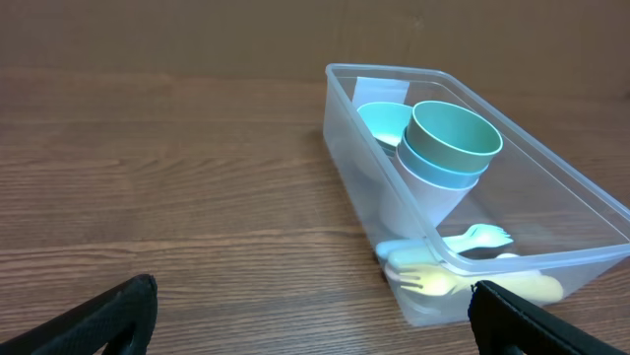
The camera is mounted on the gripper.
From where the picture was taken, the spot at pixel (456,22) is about 0.61 metres away.
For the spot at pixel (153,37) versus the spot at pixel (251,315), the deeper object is the spot at pixel (153,37).
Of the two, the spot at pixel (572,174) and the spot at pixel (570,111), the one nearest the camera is the spot at pixel (572,174).
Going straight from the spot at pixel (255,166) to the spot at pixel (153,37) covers 0.31 metres.
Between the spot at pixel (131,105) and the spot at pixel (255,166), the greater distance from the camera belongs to the spot at pixel (131,105).
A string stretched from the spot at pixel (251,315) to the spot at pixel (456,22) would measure 0.63 metres.
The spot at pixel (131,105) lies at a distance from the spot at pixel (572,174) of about 0.54 metres.
